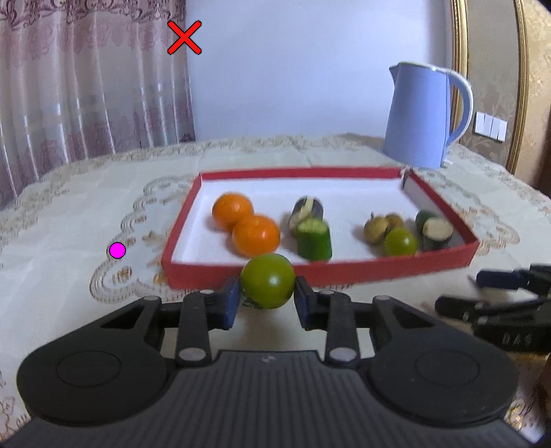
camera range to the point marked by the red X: 102.0 centimeters
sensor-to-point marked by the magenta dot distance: 25.5 centimeters
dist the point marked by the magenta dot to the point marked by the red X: 125.5 centimeters
